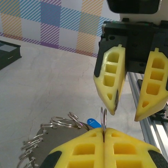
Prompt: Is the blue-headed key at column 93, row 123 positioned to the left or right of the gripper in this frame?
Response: left

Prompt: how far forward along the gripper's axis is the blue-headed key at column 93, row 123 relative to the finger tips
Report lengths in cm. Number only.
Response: 17.4

